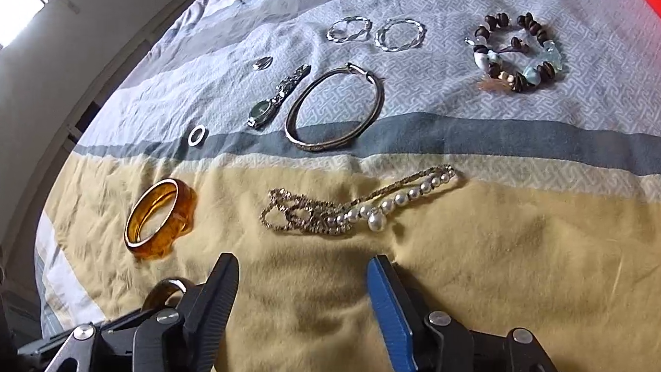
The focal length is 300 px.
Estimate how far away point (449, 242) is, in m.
0.102
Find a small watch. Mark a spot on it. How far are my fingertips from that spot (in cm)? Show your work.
Where the fingertips would meet: pixel (305, 266), depth ≈ 12.9 cm
Small watch: pixel (274, 103), depth ≈ 22.8 cm
Forward = object depth − fingertip depth = 22.8 − 12.9 = 9.9 cm
Right of the fingertips ≈ -2.4 cm
Down from the fingertips ≈ -10.1 cm
Straight-line distance = √(forward² + right² + down²) = √(9.9² + (-2.4)² + (-10.1)²) = 14.3 cm
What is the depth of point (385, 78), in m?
0.174
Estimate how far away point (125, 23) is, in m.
1.181
